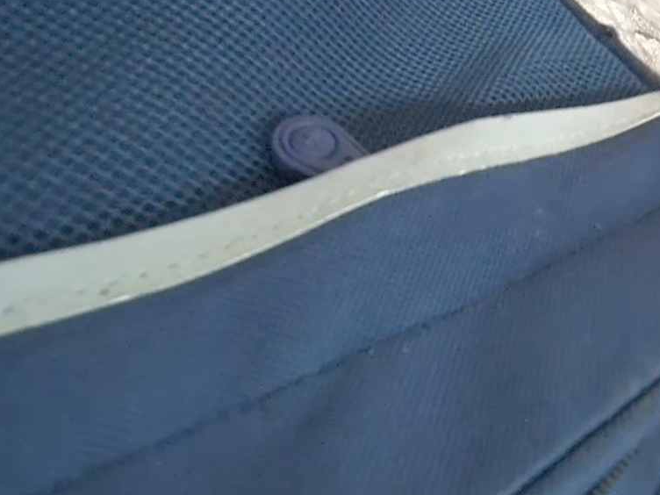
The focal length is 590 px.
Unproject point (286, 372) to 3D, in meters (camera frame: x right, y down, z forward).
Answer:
(-0.005, 0.015, 0.079)

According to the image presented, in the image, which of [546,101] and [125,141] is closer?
[125,141]

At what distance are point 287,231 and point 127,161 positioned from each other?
0.072 feet

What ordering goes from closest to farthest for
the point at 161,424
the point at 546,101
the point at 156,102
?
the point at 161,424 < the point at 156,102 < the point at 546,101

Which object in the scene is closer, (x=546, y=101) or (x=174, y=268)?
(x=174, y=268)

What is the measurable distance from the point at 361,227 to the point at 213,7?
0.04 metres

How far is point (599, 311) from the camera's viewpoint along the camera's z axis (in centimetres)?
9.3

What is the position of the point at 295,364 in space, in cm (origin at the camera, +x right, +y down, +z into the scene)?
(-0.4, 1.4, 7.9)

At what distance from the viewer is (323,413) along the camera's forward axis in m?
0.08

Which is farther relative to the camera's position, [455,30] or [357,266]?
[455,30]

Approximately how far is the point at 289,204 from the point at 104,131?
0.02 meters

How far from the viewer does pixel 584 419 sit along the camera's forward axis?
81 millimetres

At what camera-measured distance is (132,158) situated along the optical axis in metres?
0.09

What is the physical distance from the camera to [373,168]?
0.321 feet

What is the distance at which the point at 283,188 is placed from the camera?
0.305 ft

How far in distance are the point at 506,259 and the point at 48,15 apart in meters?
0.07

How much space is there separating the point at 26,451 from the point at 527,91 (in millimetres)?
107

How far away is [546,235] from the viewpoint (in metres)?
0.10

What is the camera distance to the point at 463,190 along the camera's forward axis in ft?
0.33

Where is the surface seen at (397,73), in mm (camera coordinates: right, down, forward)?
(14, -31, 118)

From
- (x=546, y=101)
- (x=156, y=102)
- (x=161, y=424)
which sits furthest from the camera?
(x=546, y=101)

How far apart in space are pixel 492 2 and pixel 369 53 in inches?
1.56

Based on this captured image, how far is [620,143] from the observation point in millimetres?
119
